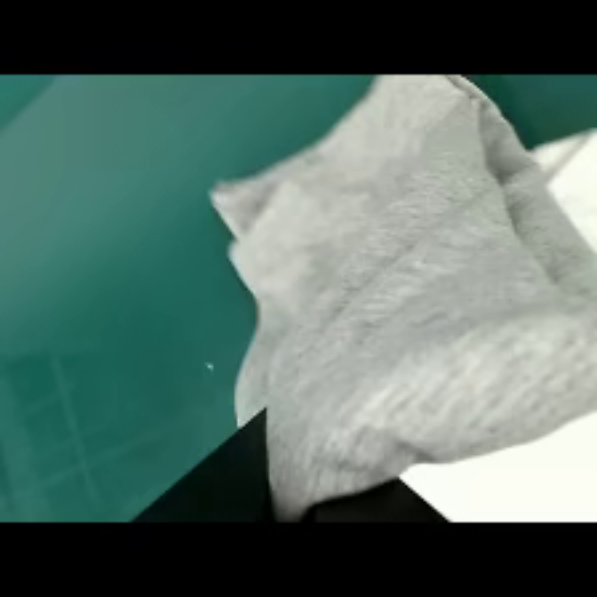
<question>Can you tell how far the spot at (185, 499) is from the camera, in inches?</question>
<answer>roughly 4.4 inches</answer>
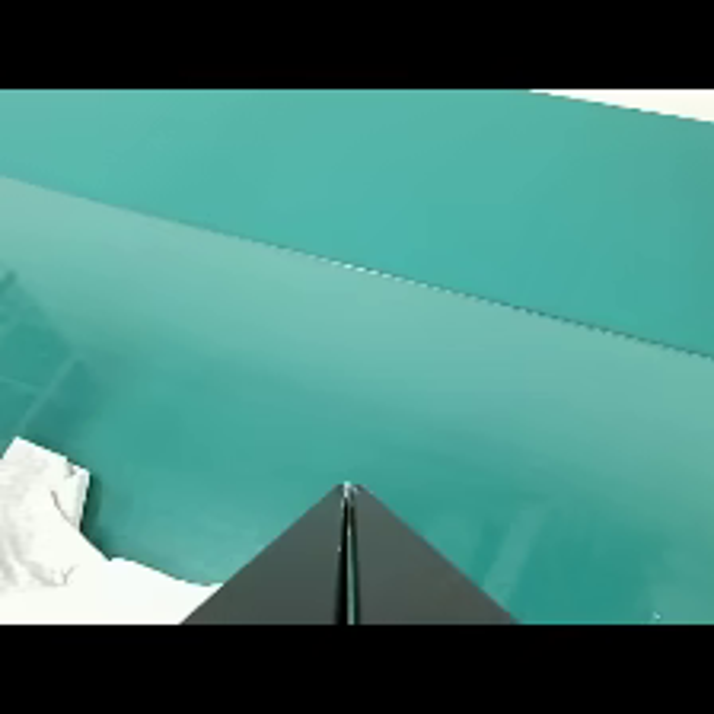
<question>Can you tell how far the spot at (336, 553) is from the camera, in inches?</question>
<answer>roughly 5.2 inches</answer>
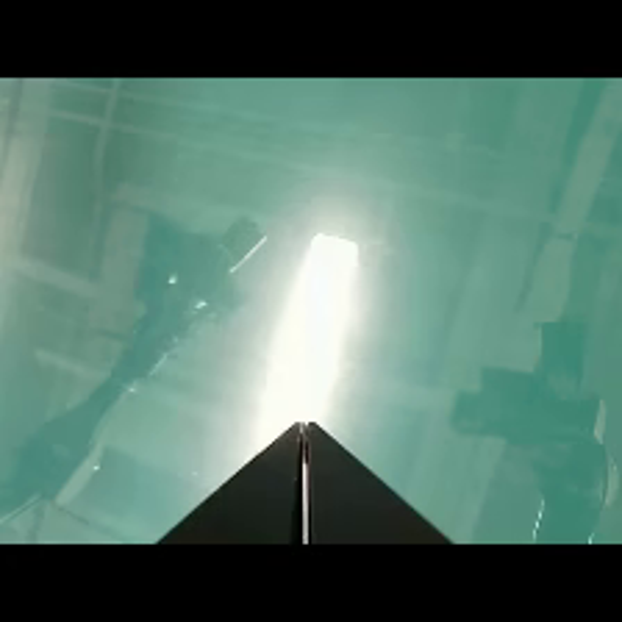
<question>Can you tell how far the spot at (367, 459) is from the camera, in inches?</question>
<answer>roughly 14.2 inches</answer>
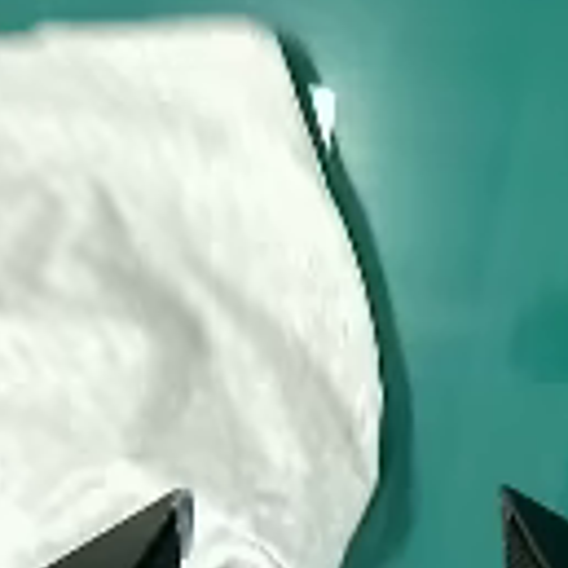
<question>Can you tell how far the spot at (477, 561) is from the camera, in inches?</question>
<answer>roughly 13.9 inches</answer>
